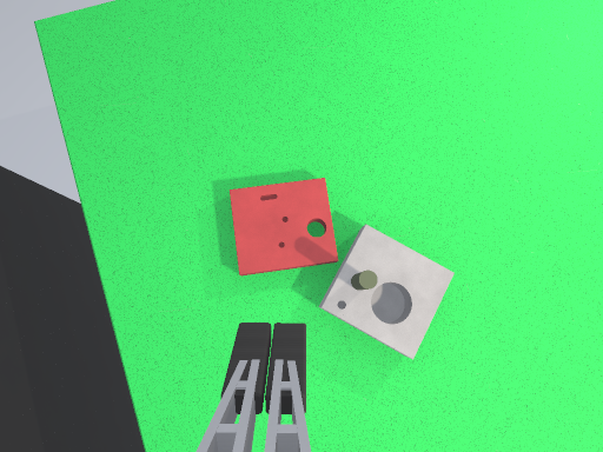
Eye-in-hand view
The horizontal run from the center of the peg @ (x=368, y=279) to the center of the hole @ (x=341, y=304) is 2.8 cm.
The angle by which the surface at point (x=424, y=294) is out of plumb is 90°.
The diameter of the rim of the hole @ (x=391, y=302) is 4.0 cm.
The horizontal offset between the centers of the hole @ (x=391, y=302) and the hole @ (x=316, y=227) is 10.2 cm.
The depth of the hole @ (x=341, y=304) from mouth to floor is 1.4 cm.
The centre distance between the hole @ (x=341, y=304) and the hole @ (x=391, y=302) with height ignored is 4.8 cm.
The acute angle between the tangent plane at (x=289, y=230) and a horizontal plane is 0°.
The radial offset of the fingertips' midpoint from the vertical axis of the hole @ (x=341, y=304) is 5.9 cm.
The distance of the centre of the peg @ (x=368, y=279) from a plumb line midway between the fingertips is 8.1 cm.
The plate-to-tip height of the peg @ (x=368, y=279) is 4.2 cm.
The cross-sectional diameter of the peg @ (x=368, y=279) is 1.6 cm.
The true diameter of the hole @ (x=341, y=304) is 0.8 cm.
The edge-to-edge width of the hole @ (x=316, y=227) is 2.0 cm.
